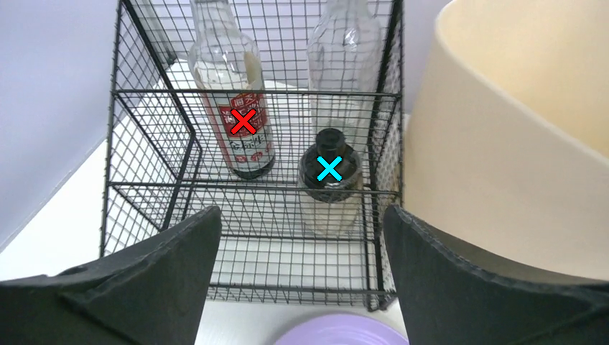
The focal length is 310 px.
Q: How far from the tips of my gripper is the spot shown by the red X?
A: 0.188 m
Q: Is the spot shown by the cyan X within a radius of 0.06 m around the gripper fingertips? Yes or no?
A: No
